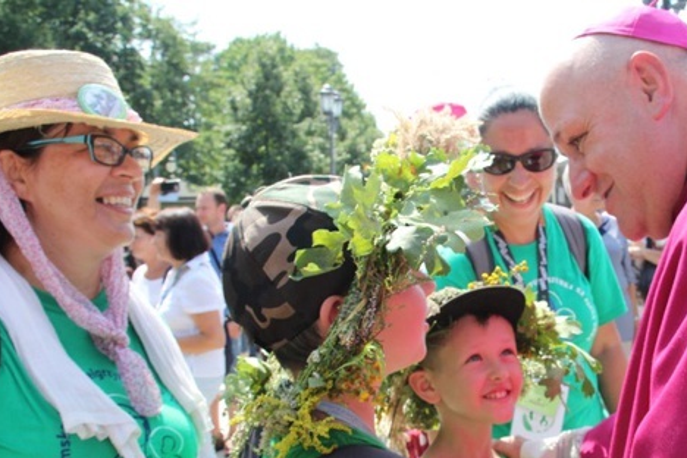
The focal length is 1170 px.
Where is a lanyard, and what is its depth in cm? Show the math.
Location: (539, 263)
Edges: (495, 229), (552, 307)
Span in the image = √((552 − 495)² + (307 − 229)²) = 97 px
True span ≈ 15.2 cm
Distance = focal length × true span ÷ span in the image = 1170 × 15.2 ÷ 97 = 183.3 cm
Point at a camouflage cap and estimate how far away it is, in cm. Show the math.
Location: (275, 263)
Edges: (267, 350), (288, 179)
Span in the image = √((288 − 267)² + (350 − 179)²) = 172 px
True span ≈ 16.8 cm
Distance = focal length × true span ÷ span in the image = 1170 × 16.8 ÷ 172 = 114.3 cm
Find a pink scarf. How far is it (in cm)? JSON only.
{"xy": [72, 297], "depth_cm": 137.2}
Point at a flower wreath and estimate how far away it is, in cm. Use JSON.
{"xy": [385, 266], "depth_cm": 113.0}
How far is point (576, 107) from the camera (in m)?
1.179
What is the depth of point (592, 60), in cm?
117.2
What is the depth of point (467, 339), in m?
1.540
